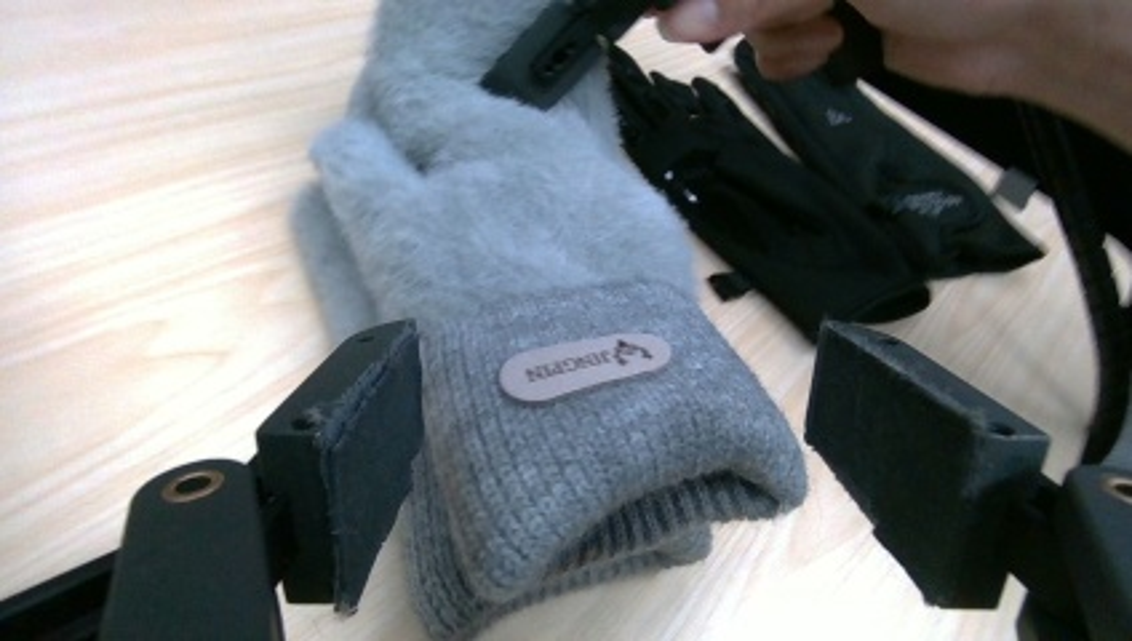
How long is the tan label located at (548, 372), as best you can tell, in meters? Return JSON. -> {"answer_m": 0.040}
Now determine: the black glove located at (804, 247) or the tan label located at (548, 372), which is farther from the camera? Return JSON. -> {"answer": "black glove"}
